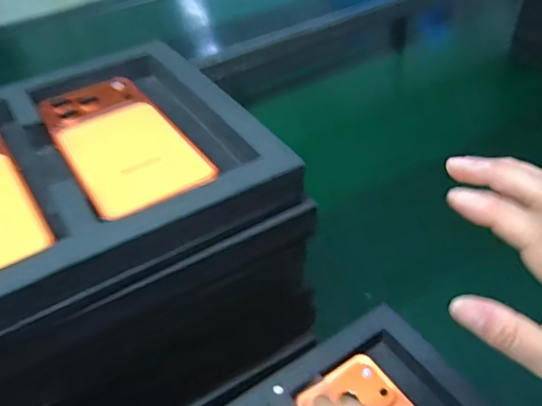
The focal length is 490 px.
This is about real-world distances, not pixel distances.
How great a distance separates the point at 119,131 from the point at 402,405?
0.30m

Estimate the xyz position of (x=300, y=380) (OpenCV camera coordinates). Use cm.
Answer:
(2.4, 14.0, 38.4)

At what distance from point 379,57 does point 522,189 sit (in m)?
1.84

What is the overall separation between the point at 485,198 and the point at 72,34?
99.71 inches

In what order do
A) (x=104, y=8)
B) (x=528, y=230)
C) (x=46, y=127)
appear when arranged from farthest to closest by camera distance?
1. (x=104, y=8)
2. (x=46, y=127)
3. (x=528, y=230)

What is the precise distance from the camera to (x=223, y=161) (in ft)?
1.07

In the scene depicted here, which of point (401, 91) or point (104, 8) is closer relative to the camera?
point (401, 91)

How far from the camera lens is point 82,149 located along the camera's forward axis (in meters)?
0.33

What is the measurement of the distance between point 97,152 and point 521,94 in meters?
0.82

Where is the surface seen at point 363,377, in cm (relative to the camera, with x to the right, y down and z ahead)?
(7.5, 14.1, 39.4)

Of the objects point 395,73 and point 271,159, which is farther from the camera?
point 395,73

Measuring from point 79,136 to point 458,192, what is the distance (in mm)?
252

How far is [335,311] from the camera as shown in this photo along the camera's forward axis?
5.672 feet

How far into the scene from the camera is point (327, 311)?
68.39 inches

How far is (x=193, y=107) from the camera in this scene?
15.00 inches

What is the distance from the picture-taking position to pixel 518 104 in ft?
2.96

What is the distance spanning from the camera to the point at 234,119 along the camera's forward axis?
0.33 m

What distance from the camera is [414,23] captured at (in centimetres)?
188.4

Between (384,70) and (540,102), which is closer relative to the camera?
(540,102)

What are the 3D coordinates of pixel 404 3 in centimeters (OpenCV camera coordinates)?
(48.2, -71.9, 175.7)

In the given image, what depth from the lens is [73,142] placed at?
1.105 feet

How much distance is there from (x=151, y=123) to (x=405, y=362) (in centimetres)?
28.3

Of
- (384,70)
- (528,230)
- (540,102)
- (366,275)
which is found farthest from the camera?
(384,70)
